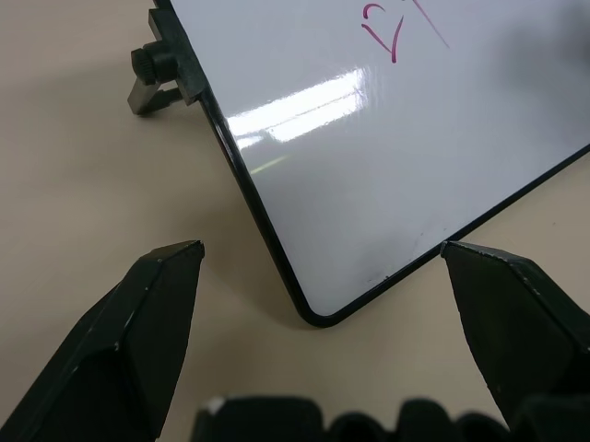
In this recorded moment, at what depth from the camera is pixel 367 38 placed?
15.6 centimetres

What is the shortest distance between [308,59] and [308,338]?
10.9 centimetres

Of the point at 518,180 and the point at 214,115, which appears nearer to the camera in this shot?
the point at 214,115

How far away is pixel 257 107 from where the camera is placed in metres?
0.135

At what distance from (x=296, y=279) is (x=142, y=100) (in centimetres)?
9.7

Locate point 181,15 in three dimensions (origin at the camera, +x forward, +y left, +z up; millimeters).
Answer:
(128, 40, 74)

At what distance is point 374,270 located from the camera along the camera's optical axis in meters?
0.145

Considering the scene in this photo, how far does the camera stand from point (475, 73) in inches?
7.06

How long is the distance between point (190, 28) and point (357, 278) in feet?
0.365

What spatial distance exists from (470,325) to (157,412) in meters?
0.074

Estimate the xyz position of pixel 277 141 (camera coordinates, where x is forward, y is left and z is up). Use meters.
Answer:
(0.137, 0.007, 0.031)

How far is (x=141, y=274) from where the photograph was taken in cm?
7.1

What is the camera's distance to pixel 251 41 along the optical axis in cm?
13.6

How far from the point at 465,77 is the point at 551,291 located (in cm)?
14.2

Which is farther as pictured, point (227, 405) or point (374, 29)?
point (374, 29)

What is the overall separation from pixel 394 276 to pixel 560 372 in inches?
3.37

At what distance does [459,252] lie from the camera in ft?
0.317

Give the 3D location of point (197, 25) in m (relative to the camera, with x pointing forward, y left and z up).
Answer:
(0.130, 0.035, 0.071)

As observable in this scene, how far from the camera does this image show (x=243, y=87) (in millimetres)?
134

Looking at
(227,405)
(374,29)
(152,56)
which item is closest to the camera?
(227,405)

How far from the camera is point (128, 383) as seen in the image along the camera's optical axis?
0.200ft

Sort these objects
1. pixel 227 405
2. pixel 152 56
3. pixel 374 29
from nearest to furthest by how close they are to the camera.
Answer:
pixel 227 405
pixel 152 56
pixel 374 29
